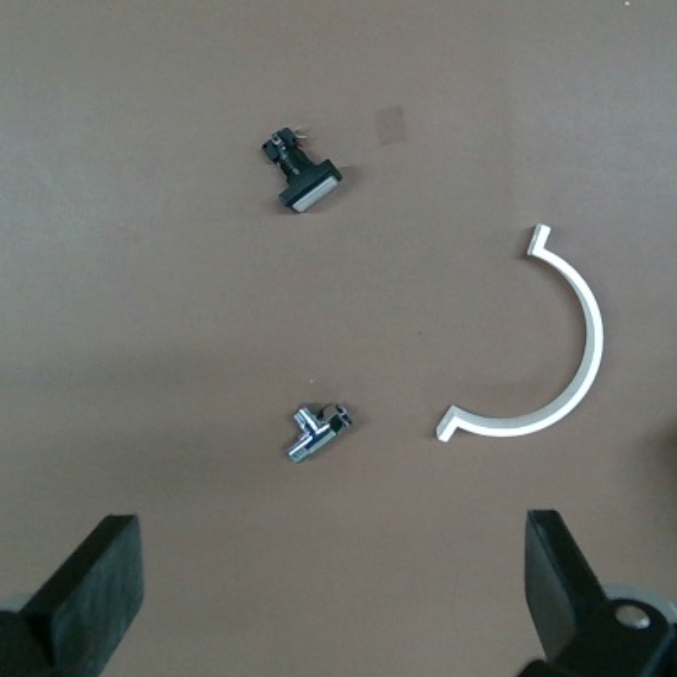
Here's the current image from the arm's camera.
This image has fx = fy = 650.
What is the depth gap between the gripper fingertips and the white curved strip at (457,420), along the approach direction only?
Close to 36.7 centimetres.

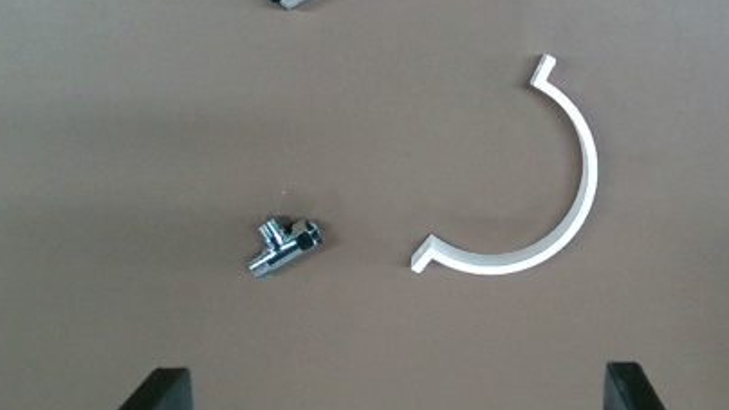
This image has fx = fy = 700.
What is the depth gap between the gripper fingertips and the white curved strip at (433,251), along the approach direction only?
Close to 37.3 centimetres.

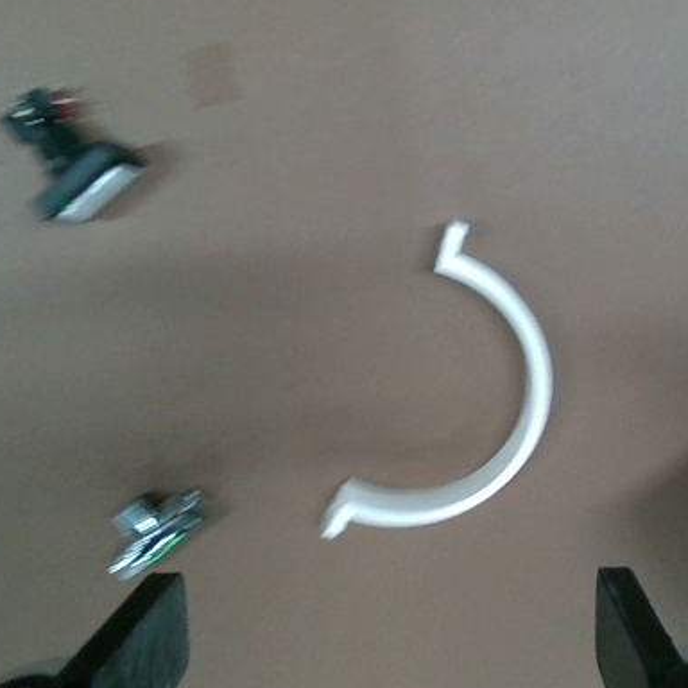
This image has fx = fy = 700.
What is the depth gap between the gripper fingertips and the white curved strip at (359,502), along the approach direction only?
Close to 24.0 centimetres.

